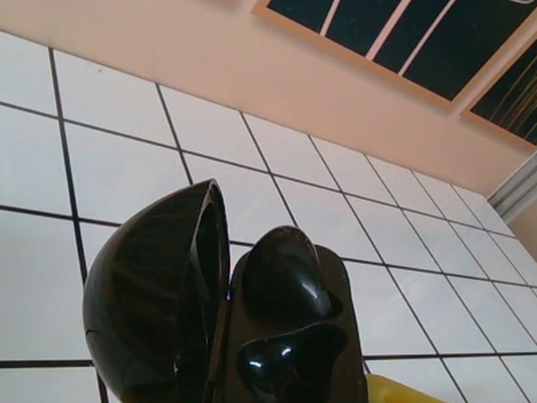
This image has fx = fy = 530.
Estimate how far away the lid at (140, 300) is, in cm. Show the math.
Actual size ~ 2.0 cm
Opposite edges: (84, 292), (218, 312)
Size in pixels = sqrt((218 - 84)**2 + (312 - 292)**2) = 135 px
Distance from the camera = focal length * actual size / size in pixels = 530 * 2.0 / 135 = 7.9 cm
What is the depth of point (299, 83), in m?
0.572
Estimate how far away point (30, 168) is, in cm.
33.6
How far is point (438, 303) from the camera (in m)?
0.519
